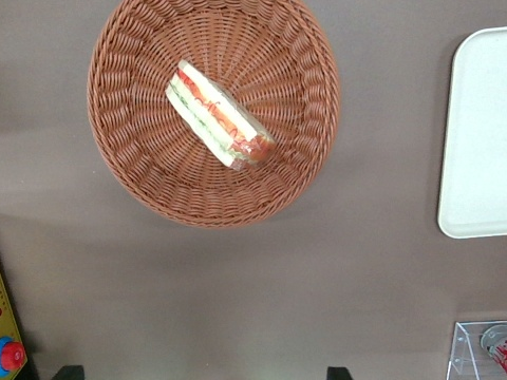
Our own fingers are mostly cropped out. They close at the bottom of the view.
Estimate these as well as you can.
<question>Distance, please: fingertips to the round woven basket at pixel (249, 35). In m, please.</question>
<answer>0.430 m.</answer>
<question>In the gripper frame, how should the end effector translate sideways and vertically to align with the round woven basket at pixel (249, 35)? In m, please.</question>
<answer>0.026 m right, then 0.238 m up.</answer>
